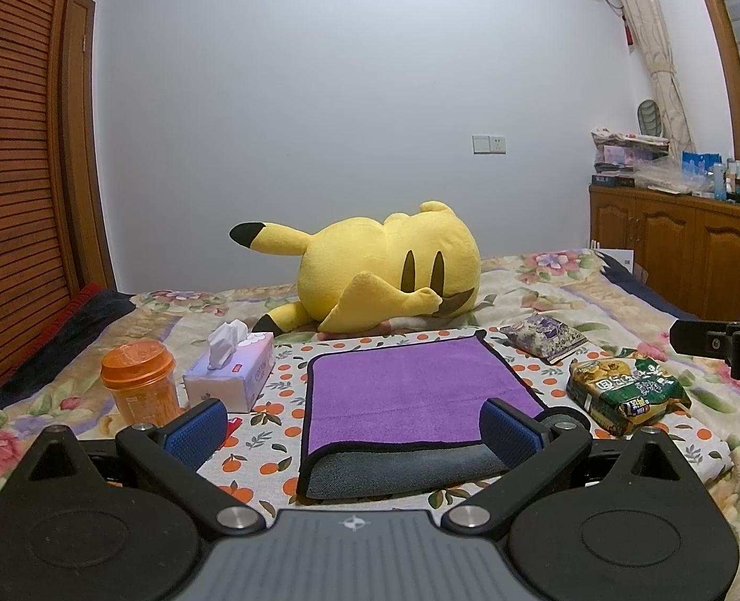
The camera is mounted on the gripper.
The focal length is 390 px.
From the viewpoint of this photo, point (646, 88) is 154 cm away.
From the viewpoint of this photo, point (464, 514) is 6 cm away.
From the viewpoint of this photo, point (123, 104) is 154 cm away.
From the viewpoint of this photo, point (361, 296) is 70 cm away.
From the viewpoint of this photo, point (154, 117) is 158 cm away.
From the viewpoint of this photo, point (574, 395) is 44 cm away.
